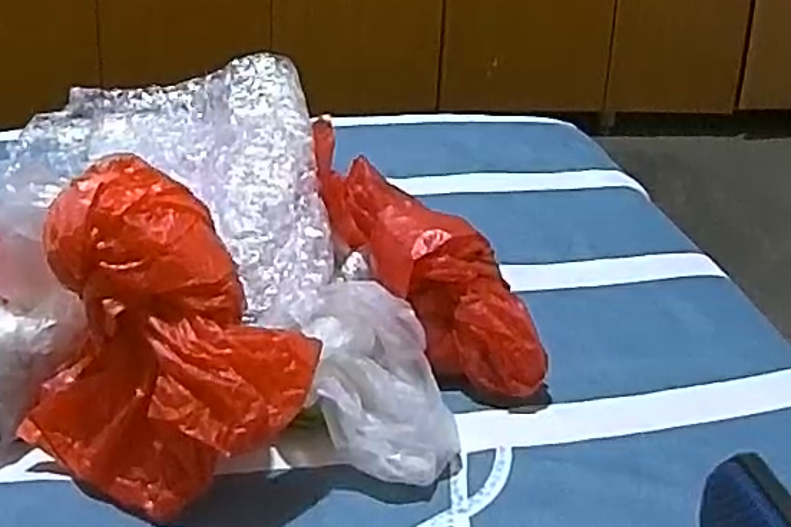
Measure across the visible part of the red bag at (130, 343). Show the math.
Actual size ≈ 10.5 cm
Endpoints: (44, 237), (223, 457)
Size in the image = √((223 - 44)² + (457 - 237)²) = 284 px
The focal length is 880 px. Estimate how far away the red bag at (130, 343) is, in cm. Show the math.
Depth = focal length × actual size / size in the image = 880 × 10.5 / 284 = 32.5 cm
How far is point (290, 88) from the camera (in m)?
0.476
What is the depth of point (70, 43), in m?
1.820
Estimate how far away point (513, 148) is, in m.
0.676
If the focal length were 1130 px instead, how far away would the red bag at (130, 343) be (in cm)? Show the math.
Depth = focal length × actual size / size in the image = 1130 × 10.5 / 284 = 41.8 cm
